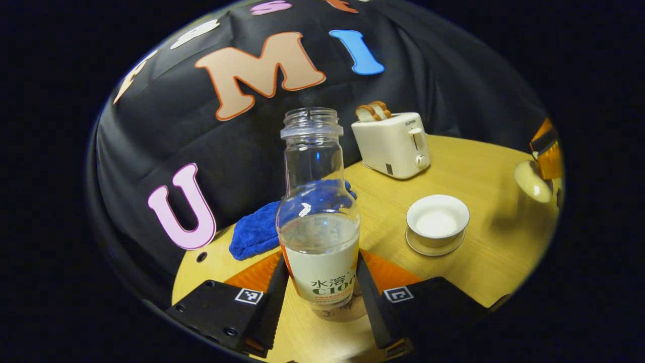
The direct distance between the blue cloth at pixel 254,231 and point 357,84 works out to 59.0 centimetres.
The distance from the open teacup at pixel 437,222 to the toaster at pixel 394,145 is 20.2 centimetres.
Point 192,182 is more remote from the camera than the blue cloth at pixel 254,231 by 6.0 centimetres.
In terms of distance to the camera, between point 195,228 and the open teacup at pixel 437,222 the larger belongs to point 195,228.
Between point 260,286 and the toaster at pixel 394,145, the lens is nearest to point 260,286.
